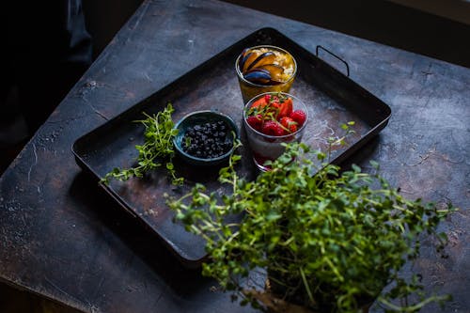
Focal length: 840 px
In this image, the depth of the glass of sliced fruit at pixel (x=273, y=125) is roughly 1094 mm.
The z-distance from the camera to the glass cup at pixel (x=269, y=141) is 1091 mm.
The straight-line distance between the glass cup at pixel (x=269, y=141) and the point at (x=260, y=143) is 13 mm.
